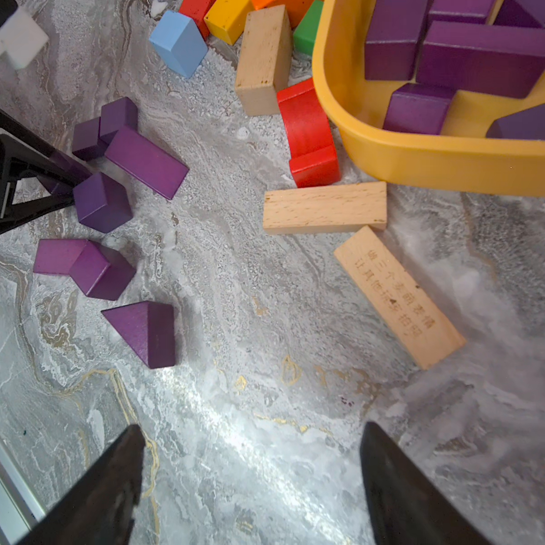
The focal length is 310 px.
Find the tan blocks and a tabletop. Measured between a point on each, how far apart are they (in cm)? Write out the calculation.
Tan blocks: at (324, 208), depth ≈ 18.9 cm
Tabletop: at (283, 425), depth ≈ 18.6 cm
Gap in the image plane ≈ 12.6 cm
Depth gap = 18.9 − 18.6 = 0.3 cm
Distance = √(gap in the image plane² + depth gap²) = √(12.6² + 0.3²) = 12.6 cm
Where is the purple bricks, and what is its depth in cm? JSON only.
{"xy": [147, 162], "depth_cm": 24.7}
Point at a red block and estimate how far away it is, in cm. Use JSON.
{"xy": [305, 127], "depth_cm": 20.4}
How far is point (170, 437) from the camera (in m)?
0.210
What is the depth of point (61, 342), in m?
0.262
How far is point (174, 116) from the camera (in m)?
0.267
